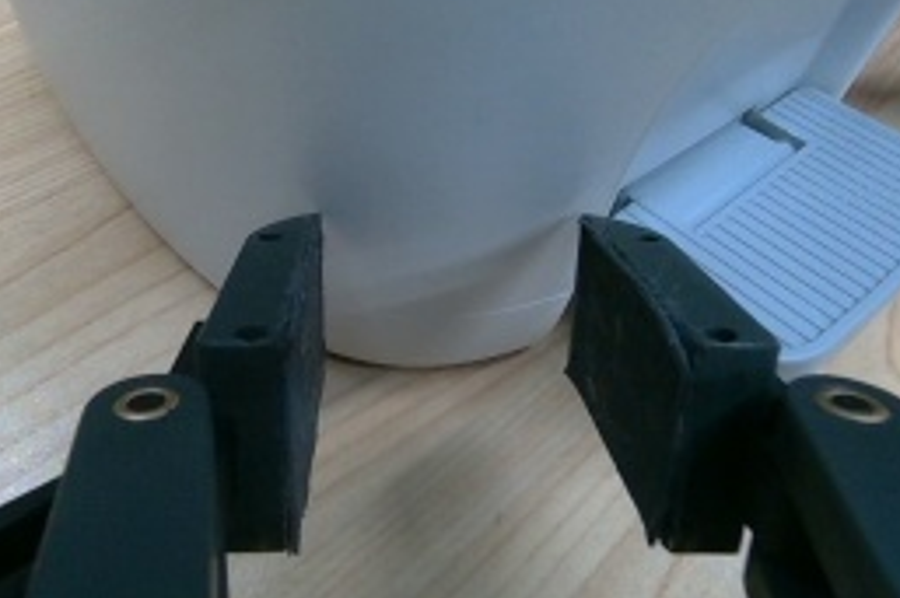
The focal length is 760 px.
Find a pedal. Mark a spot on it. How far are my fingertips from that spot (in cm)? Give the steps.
Where the fingertips would meet: pixel (439, 288), depth ≈ 11.4 cm
Pedal: pixel (821, 222), depth ≈ 16.8 cm
Forward = object depth - fingertip depth = 16.8 - 11.4 = 5.4 cm
Right of the fingertips ≈ 8.9 cm
Down from the fingertips ≈ -1.1 cm
Straight-line distance = sqrt(forward^2 + right^2 + down^2) = sqrt(5.4^2 + 8.9^2 + (-1.1)^2) = 10.5 cm
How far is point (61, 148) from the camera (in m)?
0.216
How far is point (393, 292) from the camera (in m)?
0.150
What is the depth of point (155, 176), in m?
0.162
